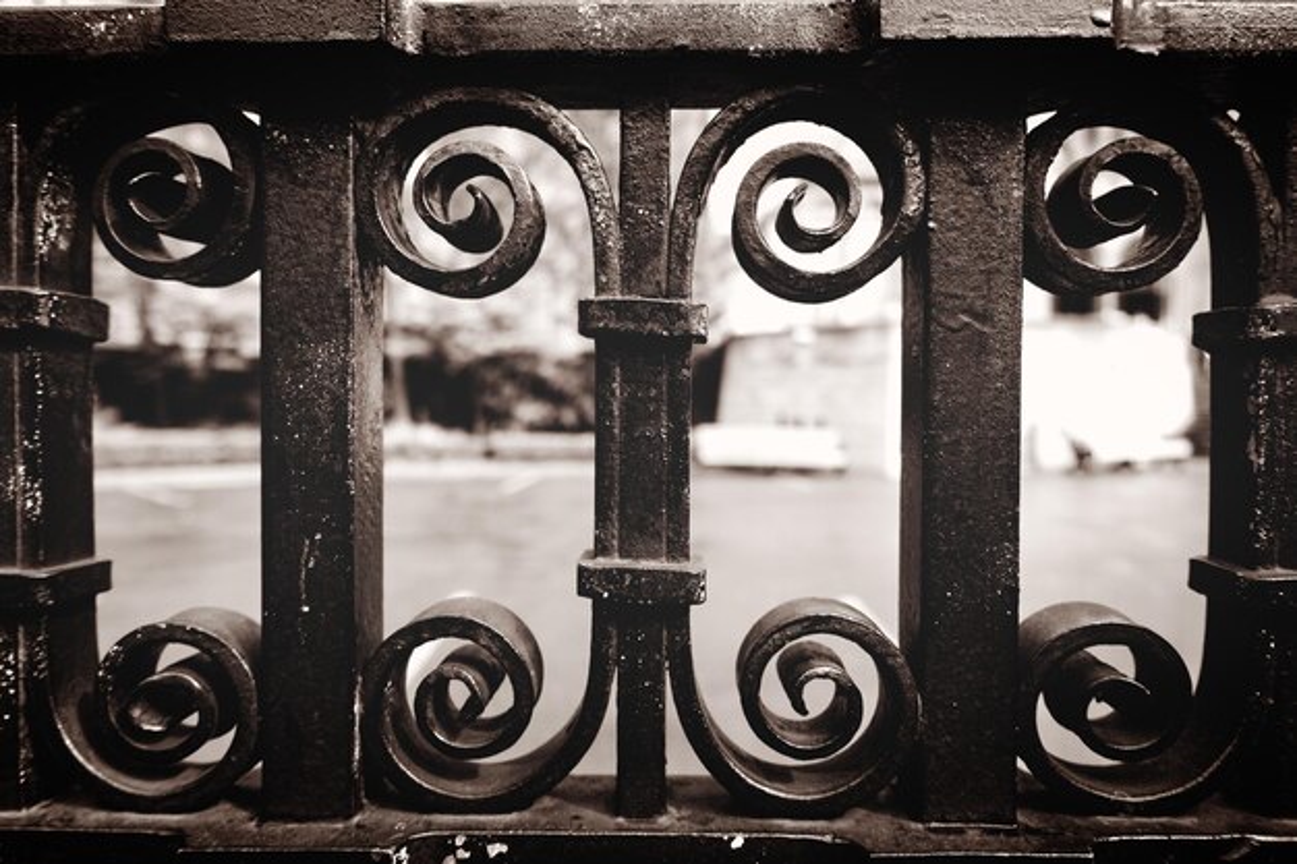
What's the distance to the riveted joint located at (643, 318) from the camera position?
0.454 m
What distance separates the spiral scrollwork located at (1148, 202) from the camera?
0.466 m
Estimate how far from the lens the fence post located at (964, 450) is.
0.460 m
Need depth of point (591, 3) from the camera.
0.456 m
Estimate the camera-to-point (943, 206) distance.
0.460 m
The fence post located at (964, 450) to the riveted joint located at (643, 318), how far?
0.145 m
